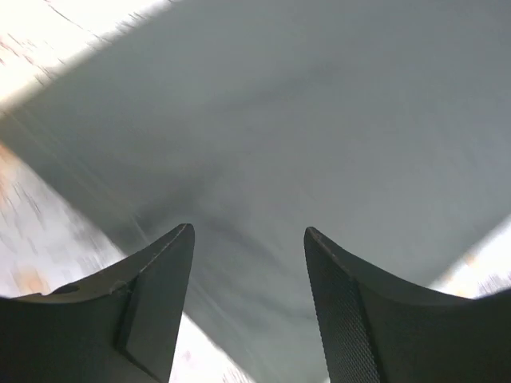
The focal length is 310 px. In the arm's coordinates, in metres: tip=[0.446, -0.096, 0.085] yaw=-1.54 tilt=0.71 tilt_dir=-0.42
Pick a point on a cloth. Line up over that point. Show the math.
Cloth: pixel (254, 123)
Going straight down, the gripper lands at: (213, 197)
Gap right in the picture: about 0.028 m
Gap up in the picture: about 0.048 m
Picture right, in the arm's axes = (cos(yaw), sin(yaw)) = (cos(-1.54), sin(-1.54)) = (0.031, -1.000)
Picture up, in the arm's axes = (-sin(yaw), cos(yaw)) = (1.000, 0.031)
Move = gap right * picture right + gap up * picture up = 0.028 * (0.031, -1.000) + 0.048 * (1.000, 0.031) = (0.049, -0.027) m
Goal = tip + move = (0.446, -0.096) + (0.049, -0.027) = (0.495, -0.123) m
Distance to move = sqrt(0.049^2 + (-0.027)^2) = 0.056 m
Lined up before moving (within 0.02 m)? 0.056 >= 0.02, so no
